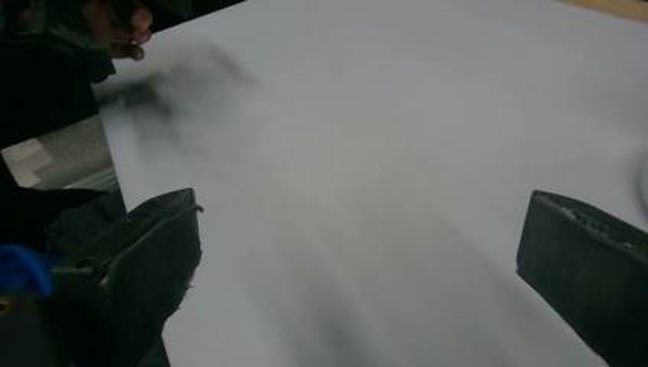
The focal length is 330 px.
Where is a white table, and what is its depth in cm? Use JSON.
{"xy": [396, 130], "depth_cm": 28.0}
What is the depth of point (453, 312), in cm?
18.1
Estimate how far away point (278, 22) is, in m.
0.44
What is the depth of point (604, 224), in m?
0.07
